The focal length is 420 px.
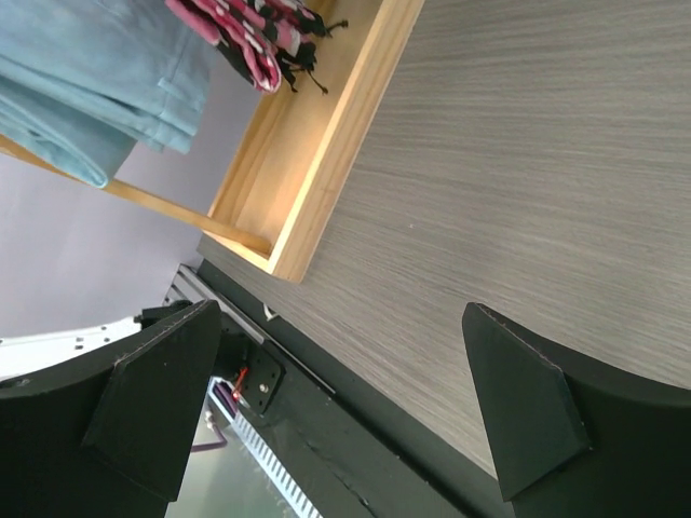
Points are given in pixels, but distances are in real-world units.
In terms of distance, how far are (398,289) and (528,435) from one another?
363 mm

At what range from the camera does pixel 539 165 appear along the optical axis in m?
0.390

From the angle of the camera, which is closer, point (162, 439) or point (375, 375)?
point (162, 439)

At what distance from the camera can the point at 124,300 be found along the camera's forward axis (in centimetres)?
78.6

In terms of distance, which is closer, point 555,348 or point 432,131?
point 555,348

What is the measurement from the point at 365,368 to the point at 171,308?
0.875 ft

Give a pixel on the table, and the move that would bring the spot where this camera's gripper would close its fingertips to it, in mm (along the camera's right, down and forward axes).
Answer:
(518, 162), offset (168, -111, 256)

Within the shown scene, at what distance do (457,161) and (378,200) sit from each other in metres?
0.108

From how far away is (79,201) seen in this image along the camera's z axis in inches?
27.28

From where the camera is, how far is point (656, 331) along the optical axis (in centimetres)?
29.3

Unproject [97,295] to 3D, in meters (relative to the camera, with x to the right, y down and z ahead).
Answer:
(-0.449, 0.066, 0.754)

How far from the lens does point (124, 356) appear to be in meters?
0.090

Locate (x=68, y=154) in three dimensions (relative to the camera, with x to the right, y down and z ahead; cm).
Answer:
(-27.2, -10.1, 40.8)

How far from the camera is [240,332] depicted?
0.614m

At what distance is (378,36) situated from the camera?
53.9 cm

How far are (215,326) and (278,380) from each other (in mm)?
416

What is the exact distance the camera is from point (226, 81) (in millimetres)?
771

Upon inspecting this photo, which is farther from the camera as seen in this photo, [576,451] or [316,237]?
[316,237]
